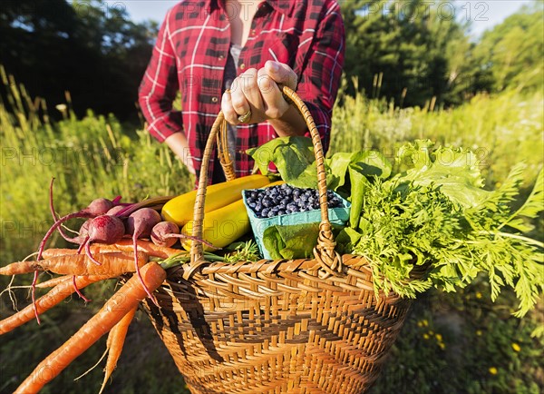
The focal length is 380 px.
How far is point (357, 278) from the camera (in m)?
0.381
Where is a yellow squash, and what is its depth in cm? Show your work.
Location: (212, 198)
Endpoints: (162, 216), (267, 177)
Size in pixels = √((267 − 162)² + (216 − 177)²) = 112 px
Real size ≈ 14.5 cm
Depth = focal length × real size / size in pixels = 380 × 14.5 / 112 = 49.2 cm
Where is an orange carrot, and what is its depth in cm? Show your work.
Location: (118, 248)
Endpoints: (42, 253), (181, 250)
Size in pixels = √((181 − 42)² + (253 − 250)²) = 139 px
Real size ≈ 16.6 cm
Depth = focal length × real size / size in pixels = 380 × 16.6 / 139 = 45.4 cm
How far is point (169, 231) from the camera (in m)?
0.444
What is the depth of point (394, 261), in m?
0.370
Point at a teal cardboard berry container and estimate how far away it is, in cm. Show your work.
Location: (293, 220)
Endpoints: (251, 227), (349, 210)
Size in pixels = √((349 − 251)² + (227 − 210)²) = 99 px
Real size ≈ 10.9 cm
Depth = focal length × real size / size in pixels = 380 × 10.9 / 99 = 41.8 cm
